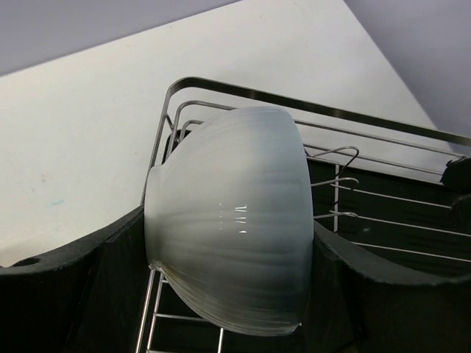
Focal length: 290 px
The true width of the large glossy white round bowl at <228, 207> is 6.7 cm.
For the large glossy white round bowl at <228, 207> versus the dish rack at <394, 216>, closer to the camera is the large glossy white round bowl.
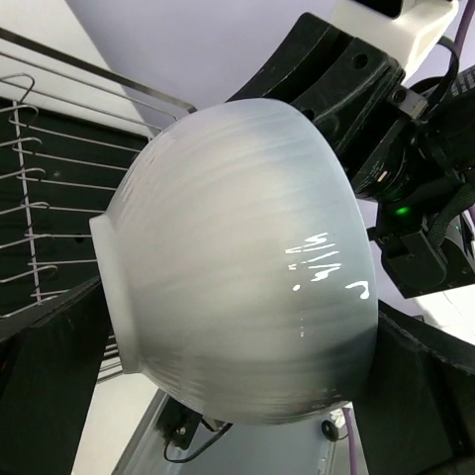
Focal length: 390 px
For the dish rack at <19, 172> versus the large glossy white round bowl at <231, 241>, closer to the camera is the large glossy white round bowl.
